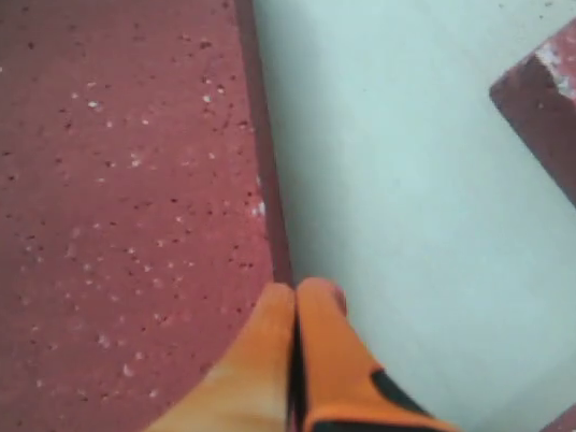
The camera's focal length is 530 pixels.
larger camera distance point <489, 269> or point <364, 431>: point <489, 269>
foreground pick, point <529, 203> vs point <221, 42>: point <221, 42>
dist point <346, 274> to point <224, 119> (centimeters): 7.8
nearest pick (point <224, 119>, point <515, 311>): point <224, 119>
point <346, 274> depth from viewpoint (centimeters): 20.1
